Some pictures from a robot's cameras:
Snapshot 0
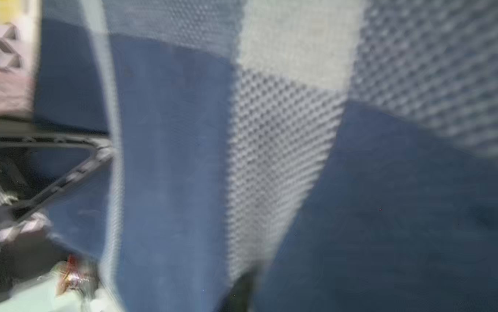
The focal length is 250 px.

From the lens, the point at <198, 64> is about 0.09 m away.
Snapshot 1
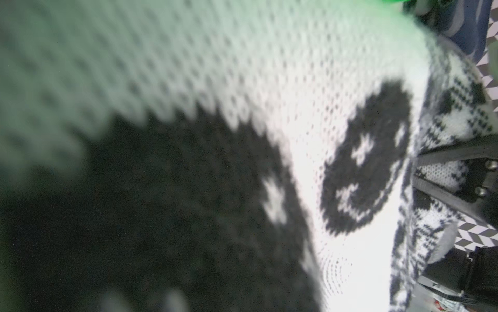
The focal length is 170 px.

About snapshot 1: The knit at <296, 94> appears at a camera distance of 0.06 m.
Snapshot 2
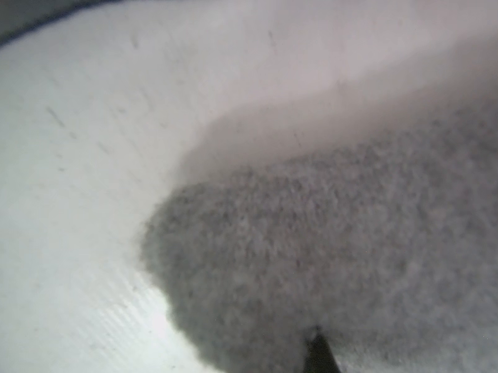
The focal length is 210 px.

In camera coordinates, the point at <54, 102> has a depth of 0.07 m.
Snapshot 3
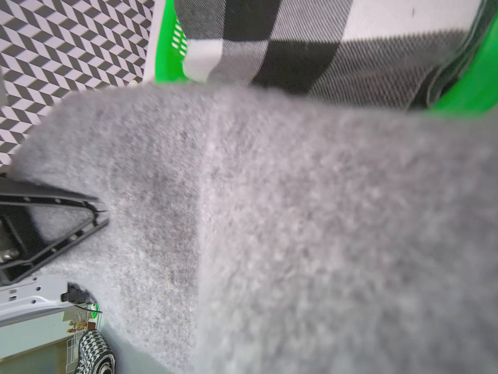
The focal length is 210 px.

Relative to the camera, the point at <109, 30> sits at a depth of 0.52 m.
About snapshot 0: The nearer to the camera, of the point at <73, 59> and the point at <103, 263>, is the point at <73, 59>.
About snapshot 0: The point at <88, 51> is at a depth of 0.14 m.
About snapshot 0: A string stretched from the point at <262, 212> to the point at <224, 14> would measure 0.07 m.
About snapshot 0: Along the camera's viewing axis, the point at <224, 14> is 0.07 m out.
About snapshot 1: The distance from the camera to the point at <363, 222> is 0.11 m.
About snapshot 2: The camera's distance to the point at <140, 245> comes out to 0.09 m.
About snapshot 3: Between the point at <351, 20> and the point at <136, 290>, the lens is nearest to the point at <136, 290>.
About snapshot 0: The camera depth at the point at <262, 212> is 0.10 m.
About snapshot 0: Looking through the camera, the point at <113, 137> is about 0.16 m away.
